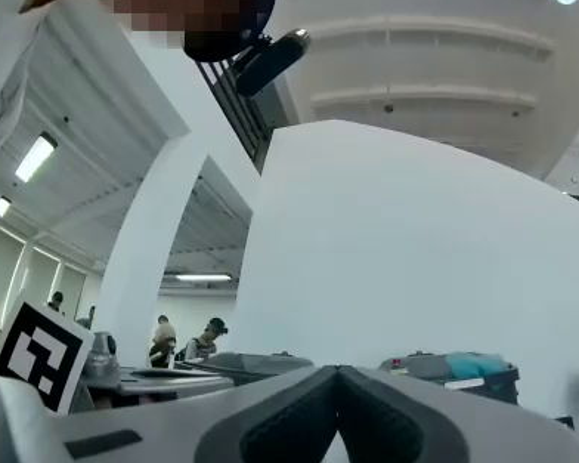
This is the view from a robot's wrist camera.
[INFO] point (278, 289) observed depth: 5.6 ft
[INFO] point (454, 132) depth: 13.9 ft
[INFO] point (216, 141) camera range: 5.7 ft
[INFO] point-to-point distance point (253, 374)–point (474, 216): 6.3 ft
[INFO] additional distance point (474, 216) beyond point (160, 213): 0.7 ft
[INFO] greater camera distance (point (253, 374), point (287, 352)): point (287, 352)
